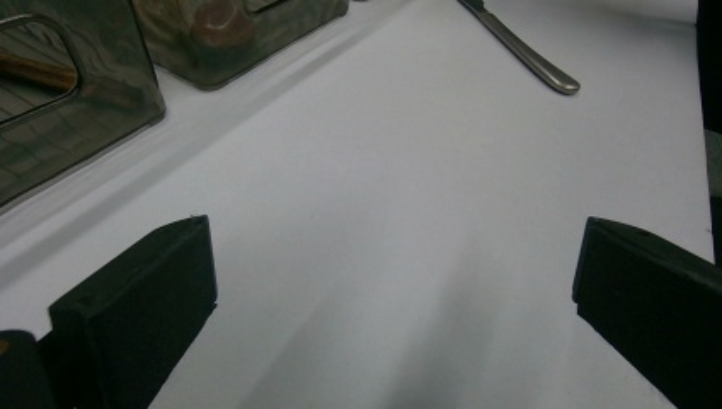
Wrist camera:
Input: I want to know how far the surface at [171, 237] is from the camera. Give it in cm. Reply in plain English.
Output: 7.2 centimeters.
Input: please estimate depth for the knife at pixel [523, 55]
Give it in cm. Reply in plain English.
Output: About 26.8 centimeters from the camera.
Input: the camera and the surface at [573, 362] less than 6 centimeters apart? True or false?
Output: False.
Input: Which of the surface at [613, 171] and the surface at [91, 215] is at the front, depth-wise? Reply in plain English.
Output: The surface at [91, 215] is closest.
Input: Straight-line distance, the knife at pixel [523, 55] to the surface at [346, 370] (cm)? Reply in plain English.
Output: ~25.1 centimeters
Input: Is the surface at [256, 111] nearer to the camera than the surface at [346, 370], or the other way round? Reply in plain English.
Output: The surface at [346, 370], by the look of it.
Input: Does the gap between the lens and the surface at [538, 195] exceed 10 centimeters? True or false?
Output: True.
